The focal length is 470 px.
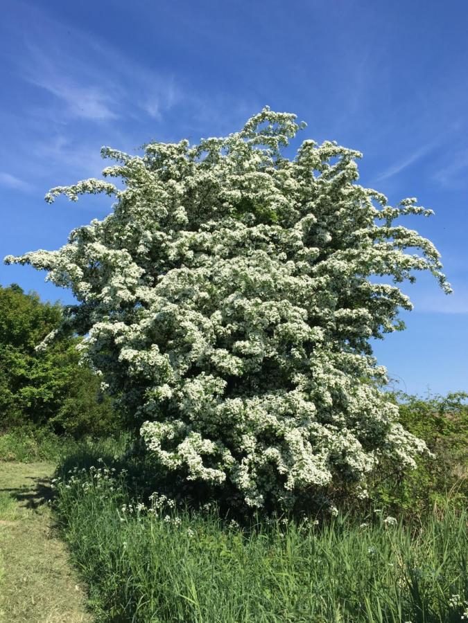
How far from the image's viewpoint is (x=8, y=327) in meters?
22.9

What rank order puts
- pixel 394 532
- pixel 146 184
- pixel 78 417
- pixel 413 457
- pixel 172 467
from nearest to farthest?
pixel 394 532, pixel 172 467, pixel 413 457, pixel 146 184, pixel 78 417

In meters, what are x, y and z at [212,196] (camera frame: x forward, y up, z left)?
(12.46, 3.09, 0.57)

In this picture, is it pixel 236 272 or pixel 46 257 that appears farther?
pixel 46 257

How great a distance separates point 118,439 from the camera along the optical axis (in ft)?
76.7

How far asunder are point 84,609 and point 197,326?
5180mm

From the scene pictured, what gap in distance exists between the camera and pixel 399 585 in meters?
4.98

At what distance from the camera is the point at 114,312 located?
35.2 ft

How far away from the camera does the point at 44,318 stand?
78.3ft

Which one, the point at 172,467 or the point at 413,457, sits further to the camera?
the point at 413,457

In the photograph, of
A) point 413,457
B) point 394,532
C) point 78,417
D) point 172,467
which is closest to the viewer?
point 394,532

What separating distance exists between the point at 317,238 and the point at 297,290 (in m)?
2.46

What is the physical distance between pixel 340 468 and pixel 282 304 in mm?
3769

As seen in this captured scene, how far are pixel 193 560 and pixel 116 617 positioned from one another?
4.98ft

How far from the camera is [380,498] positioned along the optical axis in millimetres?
9461

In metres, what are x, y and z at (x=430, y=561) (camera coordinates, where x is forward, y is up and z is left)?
(5.59, -3.01, -2.36)

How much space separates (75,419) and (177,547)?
59.5ft

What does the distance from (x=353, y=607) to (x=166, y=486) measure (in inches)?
270

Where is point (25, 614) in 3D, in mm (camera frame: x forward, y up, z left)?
(6805, -4430, 3048)

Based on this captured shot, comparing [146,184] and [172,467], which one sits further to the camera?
[146,184]

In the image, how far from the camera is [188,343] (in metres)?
9.77

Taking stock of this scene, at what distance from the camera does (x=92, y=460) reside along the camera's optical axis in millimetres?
14664

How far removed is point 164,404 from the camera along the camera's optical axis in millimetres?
9859
